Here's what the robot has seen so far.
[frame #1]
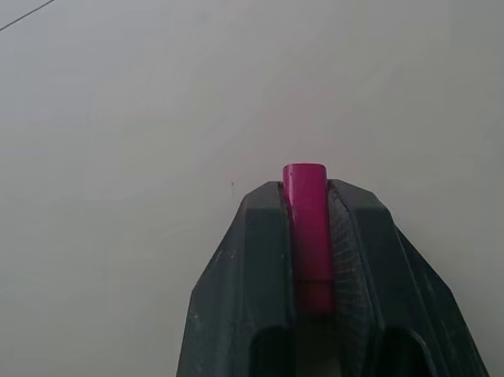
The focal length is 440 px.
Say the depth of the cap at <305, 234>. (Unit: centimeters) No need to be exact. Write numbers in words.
nine centimetres

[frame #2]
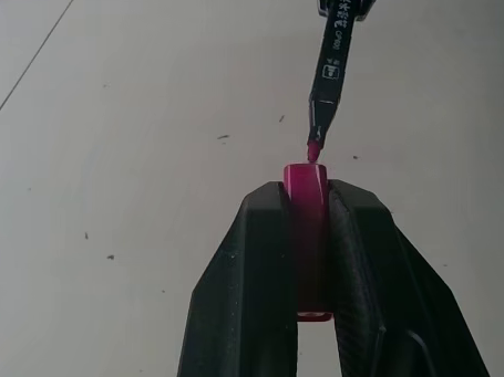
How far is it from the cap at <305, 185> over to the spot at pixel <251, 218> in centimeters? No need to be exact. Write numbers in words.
two centimetres

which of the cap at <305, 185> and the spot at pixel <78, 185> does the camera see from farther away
the spot at pixel <78, 185>

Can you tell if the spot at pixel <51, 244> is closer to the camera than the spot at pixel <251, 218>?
no

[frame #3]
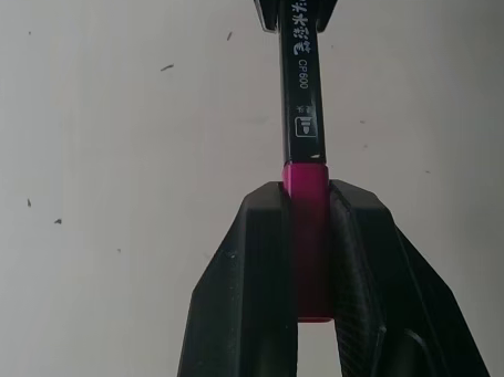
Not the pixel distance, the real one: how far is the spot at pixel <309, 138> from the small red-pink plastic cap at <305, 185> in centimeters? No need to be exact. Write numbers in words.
one centimetre

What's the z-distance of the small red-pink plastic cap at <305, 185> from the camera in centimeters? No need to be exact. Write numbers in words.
nine centimetres

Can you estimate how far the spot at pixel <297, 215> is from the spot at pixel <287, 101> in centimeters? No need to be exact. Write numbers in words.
three centimetres

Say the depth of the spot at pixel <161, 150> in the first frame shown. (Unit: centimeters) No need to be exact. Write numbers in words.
eleven centimetres

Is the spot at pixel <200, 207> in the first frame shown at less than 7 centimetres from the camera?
no

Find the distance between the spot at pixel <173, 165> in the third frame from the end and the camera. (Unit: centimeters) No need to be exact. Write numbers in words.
eleven centimetres

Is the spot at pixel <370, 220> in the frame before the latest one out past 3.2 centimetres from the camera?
yes

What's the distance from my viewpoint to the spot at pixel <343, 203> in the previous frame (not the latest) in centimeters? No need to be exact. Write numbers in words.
eight centimetres

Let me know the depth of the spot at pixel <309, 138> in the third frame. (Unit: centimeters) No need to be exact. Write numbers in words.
nine centimetres

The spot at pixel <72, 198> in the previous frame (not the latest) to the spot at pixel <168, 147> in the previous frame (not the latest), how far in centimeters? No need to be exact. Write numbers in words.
five centimetres

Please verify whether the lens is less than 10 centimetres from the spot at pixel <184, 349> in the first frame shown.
yes

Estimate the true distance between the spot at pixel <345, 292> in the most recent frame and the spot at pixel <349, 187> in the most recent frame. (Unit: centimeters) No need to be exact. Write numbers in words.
two centimetres

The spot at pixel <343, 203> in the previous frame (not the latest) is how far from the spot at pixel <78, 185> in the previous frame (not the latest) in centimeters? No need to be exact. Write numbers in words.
eighteen centimetres

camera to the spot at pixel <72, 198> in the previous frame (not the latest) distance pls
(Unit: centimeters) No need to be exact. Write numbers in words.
twenty-two centimetres

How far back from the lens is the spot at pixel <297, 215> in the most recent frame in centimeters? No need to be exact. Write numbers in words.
nine centimetres

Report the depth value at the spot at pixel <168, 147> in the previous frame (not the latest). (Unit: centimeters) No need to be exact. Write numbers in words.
twenty-three centimetres

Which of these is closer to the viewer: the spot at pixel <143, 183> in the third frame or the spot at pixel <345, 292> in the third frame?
the spot at pixel <345, 292> in the third frame

